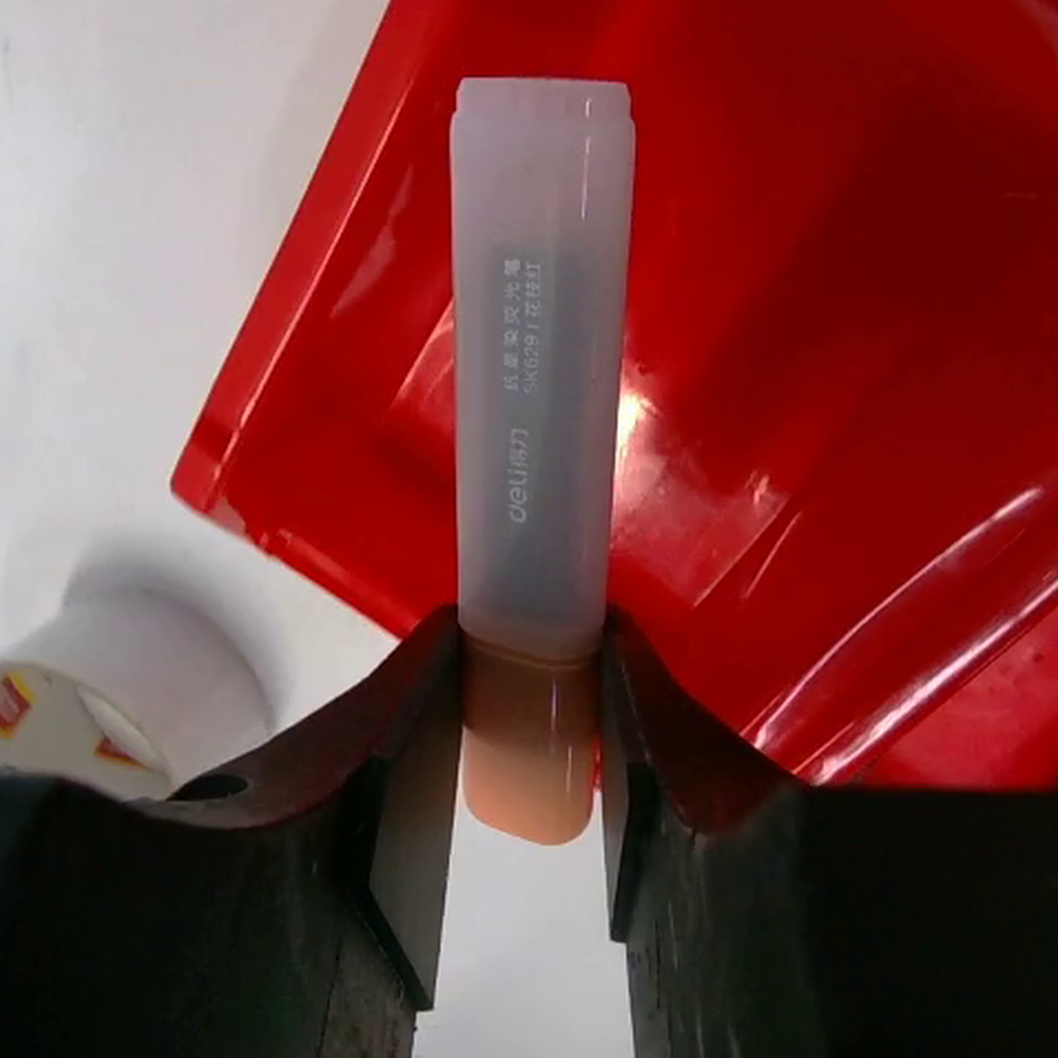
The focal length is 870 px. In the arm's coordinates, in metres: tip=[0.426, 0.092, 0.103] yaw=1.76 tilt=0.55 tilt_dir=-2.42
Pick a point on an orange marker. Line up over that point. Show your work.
Orange marker: at (541, 395)
Spot straight below the gripper: (531, 632)
Error right in the picture ≈ 0.008 m
Error up in the picture ≈ 0.046 m
Picture right, in the arm's axes = (cos(yaw), sin(yaw)) = (cos(1.76), sin(1.76)) = (-0.188, 0.982)
Picture up, in the arm's axes = (-sin(yaw), cos(yaw)) = (-0.982, -0.188)
Move = error right × picture right + error up × picture up = 0.008 × (-0.188, 0.982) + 0.046 × (-0.982, -0.188) = (-0.047, -0.001) m
New position = tip + move = (0.426, 0.092) + (-0.047, -0.001) = (0.379, 0.091) m
Distance to move = √((-0.047)² + (-0.001)²) = 0.047 m
Lined up already (within 0.02 m)? 0.047 ≥ 0.02, so no
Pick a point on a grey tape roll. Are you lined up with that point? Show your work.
Grey tape roll: at (105, 693)
Spot straight below the gripper: (531, 632)
Error right in the picture ≈ -0.140 m
Error up in the picture ≈ -0.064 m
Picture right, in the arm's axes = (cos(yaw), sin(yaw)) = (cos(1.76), sin(1.76)) = (-0.188, 0.982)
Picture up, in the arm's axes = (-sin(yaw), cos(yaw)) = (-0.982, -0.188)
Move = error right × picture right + error up × picture up = -0.140 × (-0.188, 0.982) + (-0.064) × (-0.982, -0.188) = (0.089, -0.125) m
New position = tip + move = (0.426, 0.092) + (0.089, -0.125) = (0.515, -0.033) m
Distance to move = √(0.089² + (-0.125)²) = 0.153 m
Lined up (within 0.02 m)? 0.153 ≥ 0.02, so no
